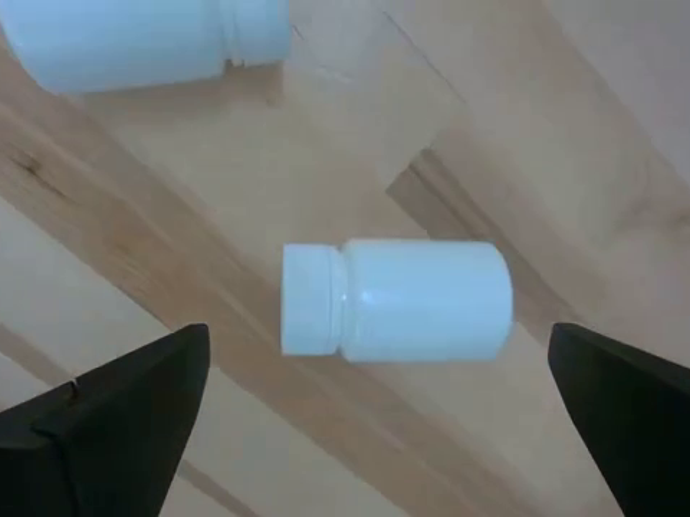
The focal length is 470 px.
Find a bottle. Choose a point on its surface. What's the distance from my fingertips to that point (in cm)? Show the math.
Where the fingertips would meet: pixel (382, 340), depth ~ 10.9 cm
Bottle: pixel (387, 300), depth ~ 13.7 cm
Ahead = object depth - fingertip depth = 13.7 - 10.9 = 2.8 cm
Right of the fingertips ~ 0.4 cm
Down from the fingertips ~ -0.7 cm
Total distance = sqrt(ahead**2 + right**2 + down**2) = sqrt(2.8**2 + 0.4**2 + (-0.7)**2) = 2.9 cm
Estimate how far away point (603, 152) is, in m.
0.178
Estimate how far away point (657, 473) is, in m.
0.074
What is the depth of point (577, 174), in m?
0.178
